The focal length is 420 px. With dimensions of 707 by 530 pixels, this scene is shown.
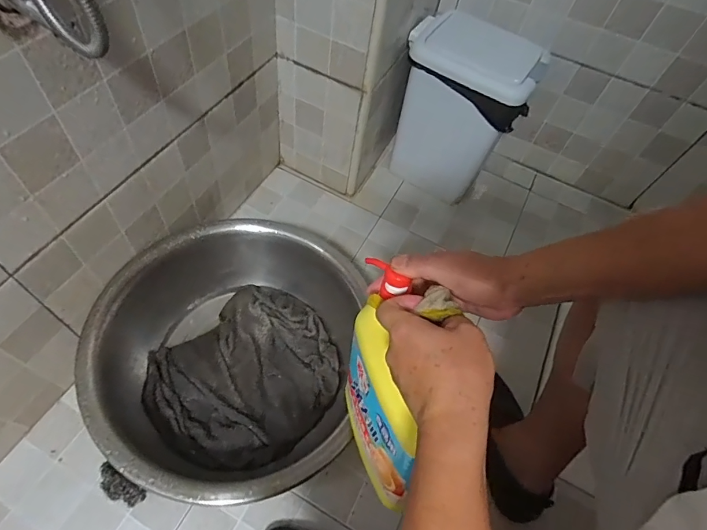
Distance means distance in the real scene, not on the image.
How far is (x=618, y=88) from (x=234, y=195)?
34.30 inches

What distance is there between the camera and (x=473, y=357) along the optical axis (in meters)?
0.321

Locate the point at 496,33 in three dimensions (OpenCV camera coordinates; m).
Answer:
(0.285, -0.465, 0.848)

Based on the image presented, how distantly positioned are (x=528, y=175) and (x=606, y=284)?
81.7cm

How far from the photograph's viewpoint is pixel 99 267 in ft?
2.103

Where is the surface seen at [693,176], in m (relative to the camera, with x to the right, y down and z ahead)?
(0.725, -0.189, 0.919)

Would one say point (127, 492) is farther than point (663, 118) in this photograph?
No

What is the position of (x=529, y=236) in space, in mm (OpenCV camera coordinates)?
(437, -70, 1056)

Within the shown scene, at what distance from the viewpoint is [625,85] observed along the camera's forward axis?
3.010 ft

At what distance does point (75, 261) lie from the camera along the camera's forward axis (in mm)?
589

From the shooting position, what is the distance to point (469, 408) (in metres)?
0.297

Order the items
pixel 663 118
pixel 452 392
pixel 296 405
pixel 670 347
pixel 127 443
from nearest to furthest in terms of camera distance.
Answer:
pixel 452 392, pixel 670 347, pixel 127 443, pixel 296 405, pixel 663 118

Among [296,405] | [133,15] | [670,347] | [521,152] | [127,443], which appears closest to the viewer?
[670,347]

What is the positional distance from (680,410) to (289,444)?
52.5 cm

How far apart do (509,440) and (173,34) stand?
738mm

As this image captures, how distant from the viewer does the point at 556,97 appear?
97.3cm

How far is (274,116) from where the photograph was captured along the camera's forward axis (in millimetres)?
919

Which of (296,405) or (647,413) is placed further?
(296,405)

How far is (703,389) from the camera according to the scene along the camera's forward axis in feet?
1.382

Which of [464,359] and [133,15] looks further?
[133,15]

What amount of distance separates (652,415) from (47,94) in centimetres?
72.9

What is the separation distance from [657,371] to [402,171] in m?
0.882

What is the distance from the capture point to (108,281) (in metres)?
0.660
